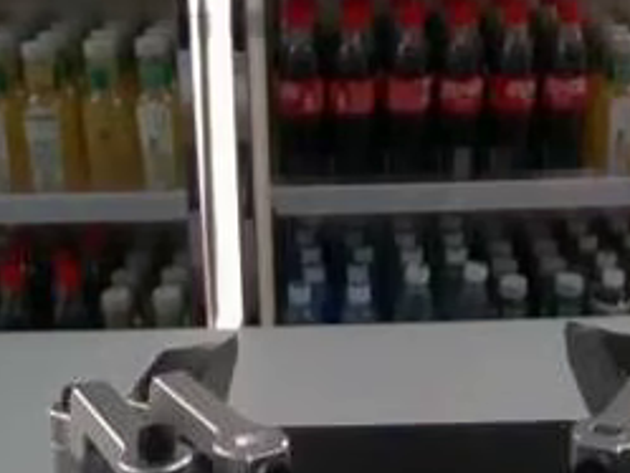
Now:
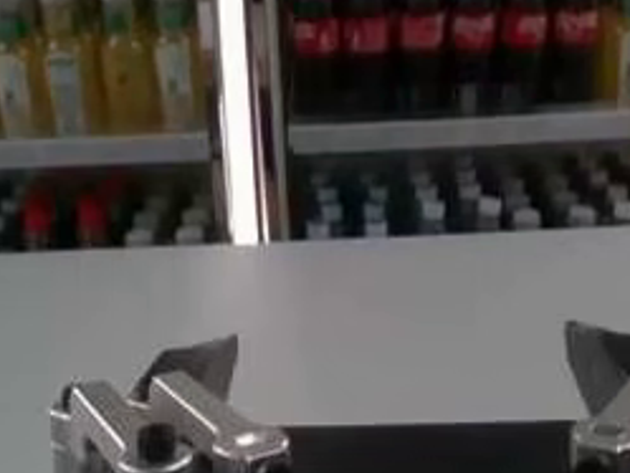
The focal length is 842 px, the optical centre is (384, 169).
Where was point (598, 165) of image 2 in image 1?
[587, 230]
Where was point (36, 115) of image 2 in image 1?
[14, 169]
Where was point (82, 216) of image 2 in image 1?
[58, 273]
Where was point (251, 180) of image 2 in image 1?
[234, 242]
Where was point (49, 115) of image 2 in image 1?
[27, 170]
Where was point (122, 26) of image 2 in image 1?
[104, 82]
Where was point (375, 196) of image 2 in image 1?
[360, 257]
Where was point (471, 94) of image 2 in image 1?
[459, 158]
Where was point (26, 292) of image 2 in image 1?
out of view
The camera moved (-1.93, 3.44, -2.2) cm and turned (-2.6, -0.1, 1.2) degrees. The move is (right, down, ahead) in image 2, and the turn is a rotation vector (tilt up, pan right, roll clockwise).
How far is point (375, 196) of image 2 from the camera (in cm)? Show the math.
In image 1: (360, 257)
Lens distortion: small
With the camera's turn undone = (360, 257) rotated by (2.6, 0.1, -1.2) degrees = (363, 219)
Shift in y = 219 - 196 = 23 px
Pixels from centre = 219 - 169 = 50 px
Depth = (focal length × move down - pixels from centre × move ahead) / shift = (842 × 3.44 - 50 × (-2.2)) / 23 = (2896.48 - (-110)) / 23 = 3006.48 / 23 = 130.7 cm
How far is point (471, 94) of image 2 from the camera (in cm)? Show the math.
In image 1: (459, 158)
Lens distortion: small
With the camera's turn undone = (459, 158) rotated by (2.6, 0.1, -1.2) degrees = (460, 118)
Shift in y = 118 - 94 = 24 px
Pixels from centre = 118 - 169 = -51 px
Depth = (focal length × move down - pixels from centre × move ahead) / shift = (842 × 3.44 - (-51) × (-2.2)) / 24 = (2896.48 - 112.2) / 24 = 2784.28 / 24 = 116.0 cm
